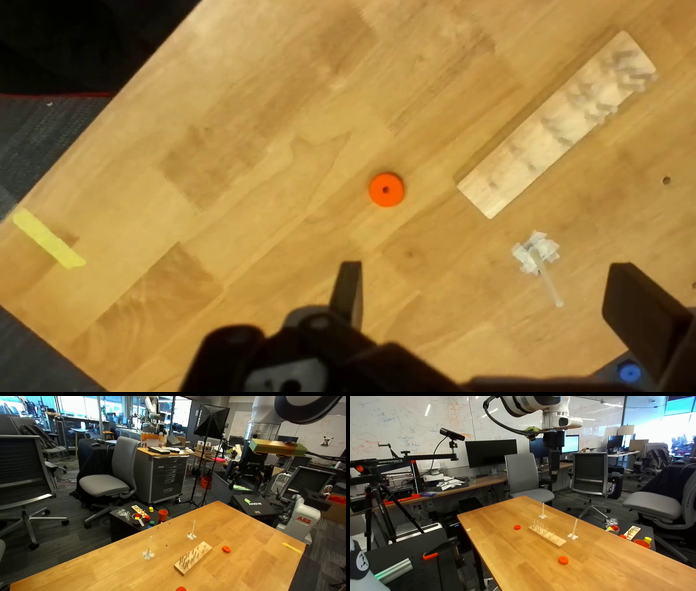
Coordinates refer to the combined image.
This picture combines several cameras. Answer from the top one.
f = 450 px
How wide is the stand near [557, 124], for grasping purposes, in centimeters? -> 5 cm, roughly.
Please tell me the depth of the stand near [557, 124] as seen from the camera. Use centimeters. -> About 46 cm from the camera.
